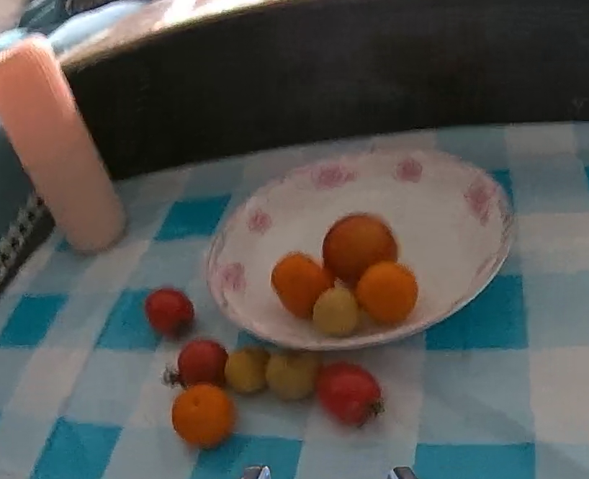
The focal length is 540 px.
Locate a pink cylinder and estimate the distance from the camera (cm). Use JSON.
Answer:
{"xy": [54, 147], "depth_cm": 38.8}

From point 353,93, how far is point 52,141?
0.787 feet

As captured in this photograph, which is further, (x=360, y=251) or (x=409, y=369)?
(x=360, y=251)

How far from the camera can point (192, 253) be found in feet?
1.327

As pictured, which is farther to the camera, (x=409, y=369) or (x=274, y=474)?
(x=409, y=369)

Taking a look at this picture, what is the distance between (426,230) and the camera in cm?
33.6

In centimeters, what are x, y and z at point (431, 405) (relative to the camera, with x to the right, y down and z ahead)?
(6.7, 8.0, 24.6)

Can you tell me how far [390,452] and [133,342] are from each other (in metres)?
0.192

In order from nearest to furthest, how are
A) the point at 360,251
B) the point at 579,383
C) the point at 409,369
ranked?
the point at 579,383 < the point at 409,369 < the point at 360,251

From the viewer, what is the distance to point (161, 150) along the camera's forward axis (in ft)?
1.685

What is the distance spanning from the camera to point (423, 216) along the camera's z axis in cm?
34.6

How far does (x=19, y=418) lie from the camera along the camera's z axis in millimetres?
315

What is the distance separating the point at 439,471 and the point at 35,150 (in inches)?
14.25

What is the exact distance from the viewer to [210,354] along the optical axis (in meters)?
0.287

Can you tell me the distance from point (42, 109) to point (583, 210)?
0.392 meters

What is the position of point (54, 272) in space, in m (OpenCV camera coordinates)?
(-0.213, 0.021, 0.443)

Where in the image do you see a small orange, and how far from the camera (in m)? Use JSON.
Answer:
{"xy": [203, 413], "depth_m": 0.253}

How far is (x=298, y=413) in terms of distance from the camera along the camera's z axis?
265mm

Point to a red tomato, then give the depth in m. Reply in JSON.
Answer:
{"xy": [349, 394], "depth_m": 0.242}

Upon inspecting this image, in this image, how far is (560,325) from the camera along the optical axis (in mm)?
259
